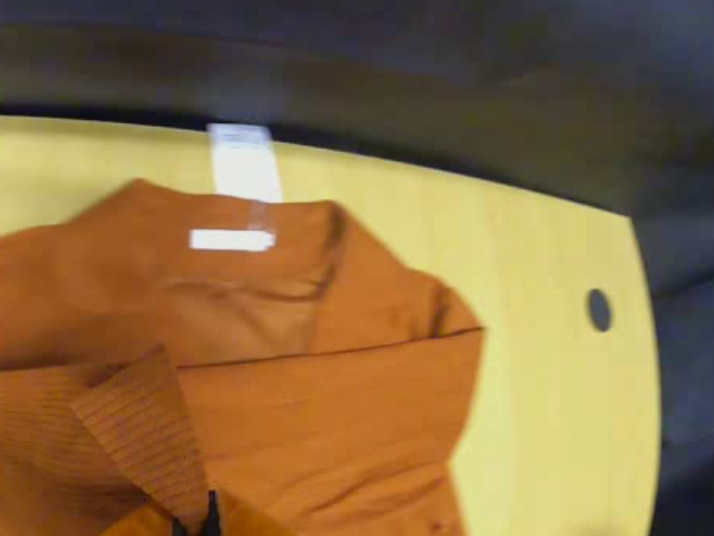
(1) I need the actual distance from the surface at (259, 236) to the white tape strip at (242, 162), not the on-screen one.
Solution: approximately 7.2cm
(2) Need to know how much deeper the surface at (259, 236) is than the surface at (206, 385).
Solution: approximately 5.8cm
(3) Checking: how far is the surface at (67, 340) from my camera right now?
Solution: approximately 28.3cm
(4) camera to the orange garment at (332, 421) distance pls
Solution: approximately 35.1cm
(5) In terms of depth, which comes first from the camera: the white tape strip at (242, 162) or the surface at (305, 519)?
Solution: the surface at (305, 519)
